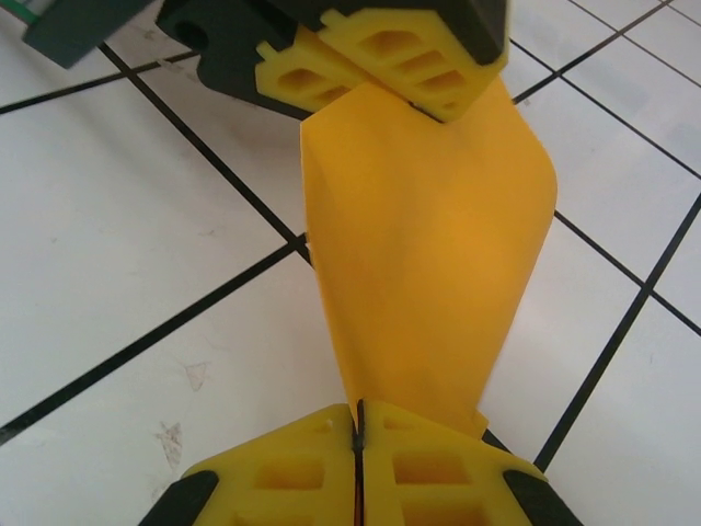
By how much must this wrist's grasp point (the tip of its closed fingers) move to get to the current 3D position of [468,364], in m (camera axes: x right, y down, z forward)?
(0.032, -0.006, 0.033)

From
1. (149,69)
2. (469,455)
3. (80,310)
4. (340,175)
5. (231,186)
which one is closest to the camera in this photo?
(469,455)

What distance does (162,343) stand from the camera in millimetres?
118

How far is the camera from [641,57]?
11.23 inches

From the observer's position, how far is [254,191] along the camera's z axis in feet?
0.500

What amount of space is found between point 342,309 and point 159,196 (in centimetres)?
8.2

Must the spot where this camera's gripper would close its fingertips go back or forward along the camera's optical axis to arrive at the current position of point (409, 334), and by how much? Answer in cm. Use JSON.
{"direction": "forward", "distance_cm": 1.8}

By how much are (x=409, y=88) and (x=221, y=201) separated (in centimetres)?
7.8

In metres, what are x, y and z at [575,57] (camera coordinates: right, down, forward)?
(0.139, -0.130, 0.264)

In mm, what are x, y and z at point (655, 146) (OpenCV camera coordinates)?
(165, -66, 232)

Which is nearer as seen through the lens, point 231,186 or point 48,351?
point 48,351

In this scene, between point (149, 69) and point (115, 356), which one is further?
point (149, 69)

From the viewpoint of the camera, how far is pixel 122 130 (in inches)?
6.01

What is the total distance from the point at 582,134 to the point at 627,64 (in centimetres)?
10.2

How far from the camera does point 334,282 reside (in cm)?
9.6

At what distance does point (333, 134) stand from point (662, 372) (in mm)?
145

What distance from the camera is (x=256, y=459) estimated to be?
0.069 metres

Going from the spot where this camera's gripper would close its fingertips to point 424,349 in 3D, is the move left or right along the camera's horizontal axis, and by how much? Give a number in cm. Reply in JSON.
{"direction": "right", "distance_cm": 1.8}

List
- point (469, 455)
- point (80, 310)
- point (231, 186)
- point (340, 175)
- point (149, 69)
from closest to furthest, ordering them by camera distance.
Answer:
point (469, 455)
point (340, 175)
point (80, 310)
point (231, 186)
point (149, 69)

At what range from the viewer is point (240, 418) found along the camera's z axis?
0.112m

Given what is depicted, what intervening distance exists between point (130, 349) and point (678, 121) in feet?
1.007

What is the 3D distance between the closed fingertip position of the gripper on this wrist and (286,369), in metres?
0.035

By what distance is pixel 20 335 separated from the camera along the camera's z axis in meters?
0.110

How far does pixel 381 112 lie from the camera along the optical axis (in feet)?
0.328

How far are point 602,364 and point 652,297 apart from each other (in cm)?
4.6

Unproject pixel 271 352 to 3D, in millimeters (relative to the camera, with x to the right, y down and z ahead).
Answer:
(-23, 24, 123)
